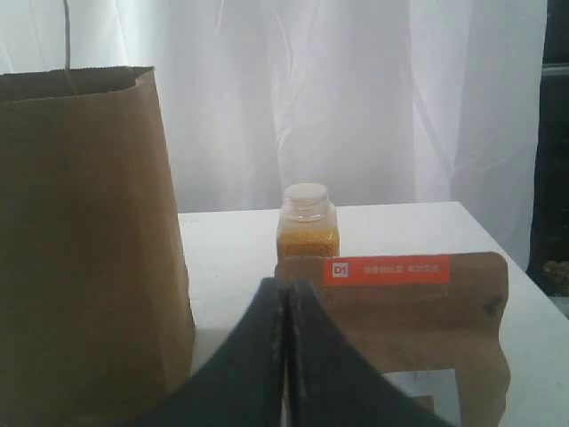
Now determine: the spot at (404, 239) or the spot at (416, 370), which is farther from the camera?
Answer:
spot at (404, 239)
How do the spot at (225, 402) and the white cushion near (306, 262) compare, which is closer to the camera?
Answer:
white cushion not found
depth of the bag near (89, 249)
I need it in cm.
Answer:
24.5
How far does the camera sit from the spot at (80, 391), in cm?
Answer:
28.5
